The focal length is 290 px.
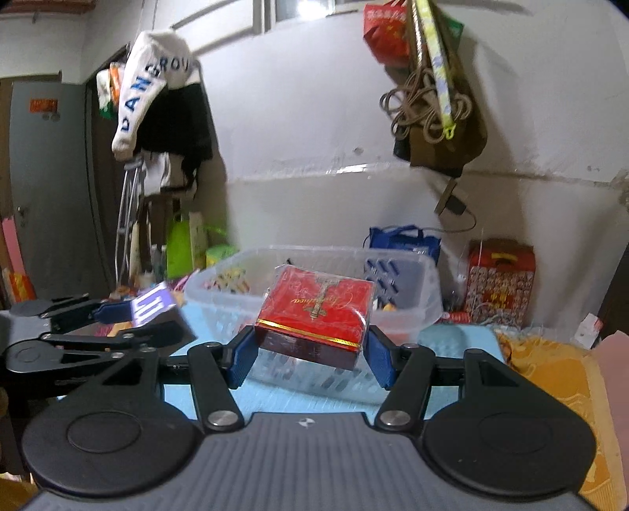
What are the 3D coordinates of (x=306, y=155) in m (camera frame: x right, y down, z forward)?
(-0.024, -0.425, 1.109)

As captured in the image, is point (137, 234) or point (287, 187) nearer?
point (287, 187)

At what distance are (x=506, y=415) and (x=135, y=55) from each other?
136.4 centimetres

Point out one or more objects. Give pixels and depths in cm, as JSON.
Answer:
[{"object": "purple box", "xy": [151, 304], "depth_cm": 20.4}, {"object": "blue bag", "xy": [404, 239], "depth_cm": 98.2}, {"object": "red patterned box", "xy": [499, 282], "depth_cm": 89.6}]

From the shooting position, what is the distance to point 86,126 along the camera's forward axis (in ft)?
5.766

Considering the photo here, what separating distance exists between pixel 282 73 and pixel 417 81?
24.66 inches

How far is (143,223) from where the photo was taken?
4.962 feet

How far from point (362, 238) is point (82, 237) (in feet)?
7.439

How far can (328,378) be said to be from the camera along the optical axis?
11.68 inches

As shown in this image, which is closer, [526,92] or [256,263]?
[256,263]

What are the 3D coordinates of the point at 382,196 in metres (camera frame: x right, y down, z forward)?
(0.259, -0.244, 1.038)

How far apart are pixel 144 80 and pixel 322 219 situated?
92.2 centimetres

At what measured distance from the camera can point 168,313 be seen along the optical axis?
19.4 centimetres

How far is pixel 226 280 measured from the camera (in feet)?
1.325

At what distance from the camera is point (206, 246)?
53.18 inches

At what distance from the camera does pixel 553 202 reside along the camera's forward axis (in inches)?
30.20

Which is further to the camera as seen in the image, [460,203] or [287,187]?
[287,187]

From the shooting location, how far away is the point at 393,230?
1.018 m
